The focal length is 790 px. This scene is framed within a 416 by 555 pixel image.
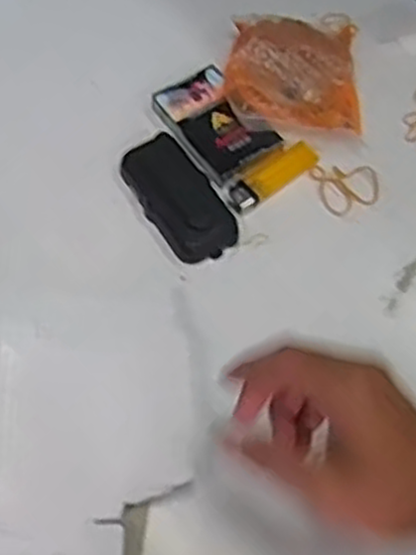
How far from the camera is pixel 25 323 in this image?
536 mm

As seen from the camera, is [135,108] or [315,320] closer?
[315,320]

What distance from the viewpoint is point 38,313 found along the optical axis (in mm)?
541

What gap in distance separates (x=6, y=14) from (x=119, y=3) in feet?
0.33

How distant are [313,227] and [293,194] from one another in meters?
0.03

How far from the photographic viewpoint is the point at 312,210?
60.2 cm

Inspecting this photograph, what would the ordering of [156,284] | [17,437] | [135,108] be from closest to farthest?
[17,437] → [156,284] → [135,108]

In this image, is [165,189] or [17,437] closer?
[17,437]

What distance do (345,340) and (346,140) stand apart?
0.539 feet

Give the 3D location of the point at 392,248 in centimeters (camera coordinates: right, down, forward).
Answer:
(13.5, -2.2, 58.9)

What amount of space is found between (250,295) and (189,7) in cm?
28.4

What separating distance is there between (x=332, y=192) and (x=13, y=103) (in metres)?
0.26

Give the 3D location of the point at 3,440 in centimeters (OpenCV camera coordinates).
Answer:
(-12.7, 9.9, 50.0)

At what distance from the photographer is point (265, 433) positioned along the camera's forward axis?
1.529 ft

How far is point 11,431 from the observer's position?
0.50 m

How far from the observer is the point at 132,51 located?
2.167 ft

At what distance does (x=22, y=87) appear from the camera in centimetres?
62.8

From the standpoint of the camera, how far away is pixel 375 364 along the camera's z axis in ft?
1.40

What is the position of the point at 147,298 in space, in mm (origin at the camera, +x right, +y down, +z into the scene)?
(-42, 13, 552)

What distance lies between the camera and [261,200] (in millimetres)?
601

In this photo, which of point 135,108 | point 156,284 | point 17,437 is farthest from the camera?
point 135,108

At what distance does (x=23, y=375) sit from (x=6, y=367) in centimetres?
1.2
